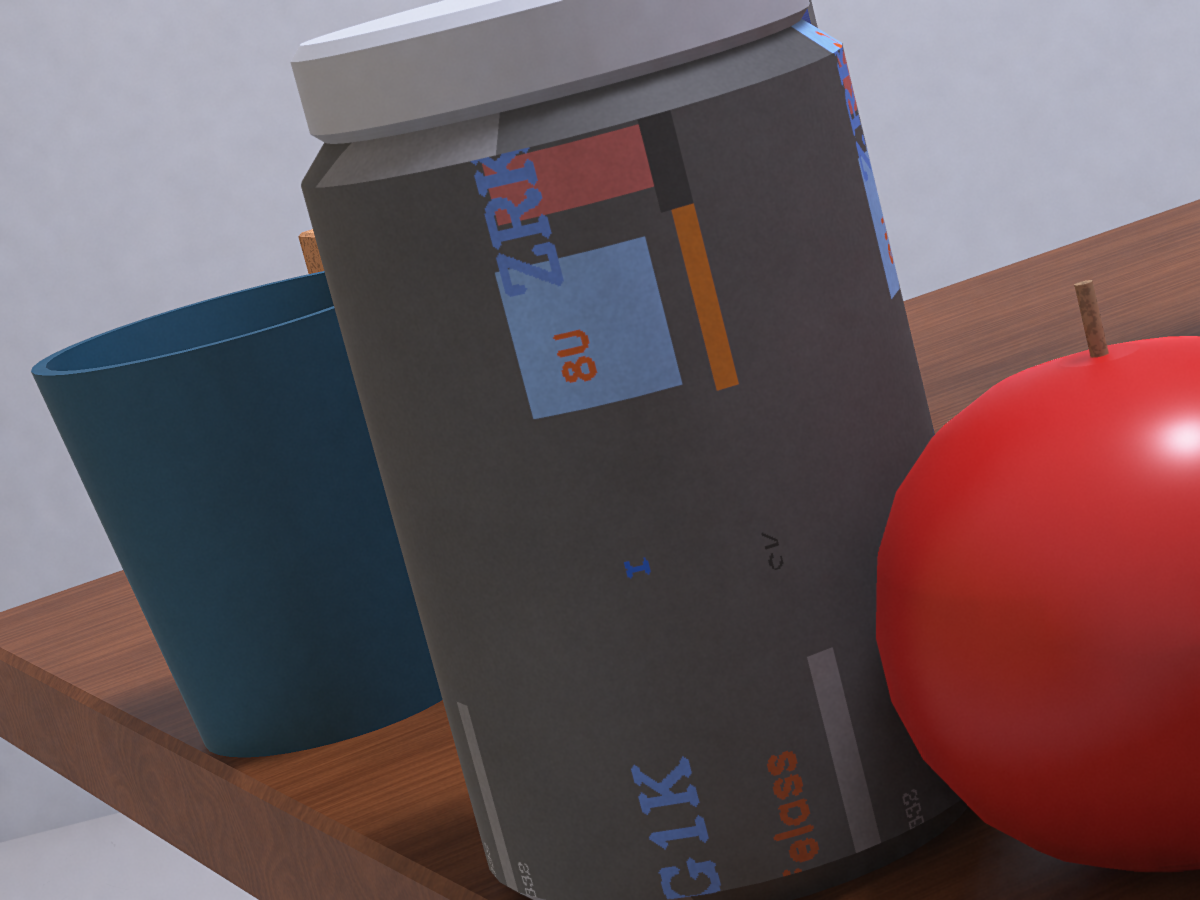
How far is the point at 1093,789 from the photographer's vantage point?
1.214ft

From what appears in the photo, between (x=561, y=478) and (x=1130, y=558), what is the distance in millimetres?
85

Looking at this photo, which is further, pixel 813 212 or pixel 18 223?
pixel 18 223

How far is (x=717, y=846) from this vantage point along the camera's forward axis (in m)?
0.415

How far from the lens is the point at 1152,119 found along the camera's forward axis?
279.0cm

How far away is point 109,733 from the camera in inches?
25.53

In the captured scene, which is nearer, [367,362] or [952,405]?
[367,362]

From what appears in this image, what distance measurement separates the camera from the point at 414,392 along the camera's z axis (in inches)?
16.36

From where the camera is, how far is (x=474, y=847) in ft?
1.587

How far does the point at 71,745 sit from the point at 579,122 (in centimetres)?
33.7

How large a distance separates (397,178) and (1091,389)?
0.101 m

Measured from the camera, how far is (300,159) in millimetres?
2782

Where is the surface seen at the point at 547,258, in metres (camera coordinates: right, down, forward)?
(-0.007, -0.026, 0.399)

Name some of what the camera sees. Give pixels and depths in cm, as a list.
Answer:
- jar [634, 428]: 40.3 cm

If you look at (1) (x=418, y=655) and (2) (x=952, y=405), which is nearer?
(1) (x=418, y=655)

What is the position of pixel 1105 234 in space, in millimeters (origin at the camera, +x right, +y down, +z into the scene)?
(162, -69, 925)

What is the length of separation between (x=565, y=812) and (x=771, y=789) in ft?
0.103

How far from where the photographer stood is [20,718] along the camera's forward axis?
0.733 meters
